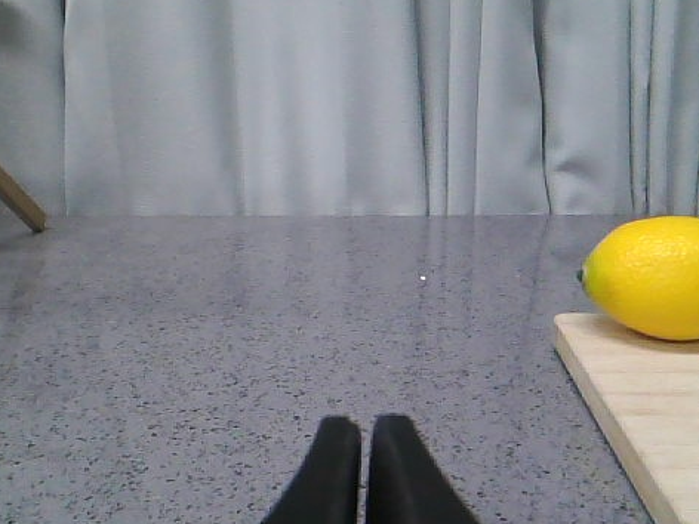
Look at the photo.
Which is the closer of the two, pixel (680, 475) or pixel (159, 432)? pixel (680, 475)
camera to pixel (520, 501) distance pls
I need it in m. approximately 0.290 metres
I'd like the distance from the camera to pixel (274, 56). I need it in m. approximately 0.734 metres
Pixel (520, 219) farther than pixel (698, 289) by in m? approximately 0.365 metres
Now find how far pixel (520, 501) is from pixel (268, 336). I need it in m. approximately 0.208 metres
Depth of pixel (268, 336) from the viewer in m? approximately 0.454 metres
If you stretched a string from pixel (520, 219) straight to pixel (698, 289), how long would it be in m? approximately 0.369 metres
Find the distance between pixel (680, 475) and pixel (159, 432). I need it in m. approximately 0.225 metres
